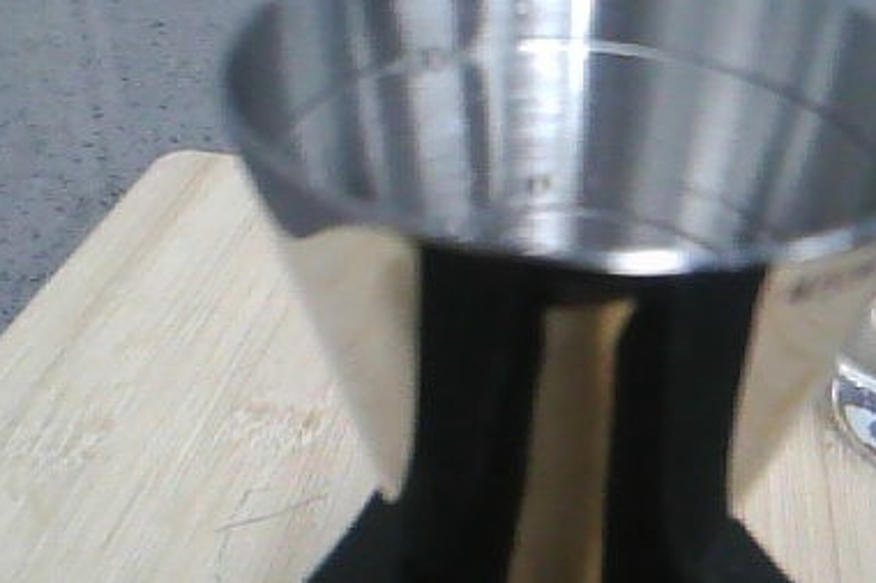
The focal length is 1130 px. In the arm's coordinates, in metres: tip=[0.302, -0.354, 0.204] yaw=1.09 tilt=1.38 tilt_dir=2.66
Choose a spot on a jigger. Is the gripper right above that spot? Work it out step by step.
Jigger: at (595, 190)
Spot straight below the gripper: (543, 530)
Gap right in the picture ~ 0.004 m
Gap up in the picture ~ 0.000 m
Picture right, in the arm's axes = (cos(yaw), sin(yaw)) = (cos(1.09), sin(1.09)) = (0.462, 0.887)
Picture up, in the arm's axes = (-sin(yaw), cos(yaw)) = (-0.887, 0.462)
Move = gap right * picture right + gap up * picture up = 0.004 * (0.462, 0.887) + 0.000 * (-0.887, 0.462) = (0.002, 0.004) m
Goal = tip + move = (0.302, -0.354) + (0.002, 0.004) = (0.304, -0.350) m
Distance to move = sqrt(0.002**2 + 0.004**2) = 0.004 m
Lined up (within 0.02 m)? 0.004 < 0.02, so yes
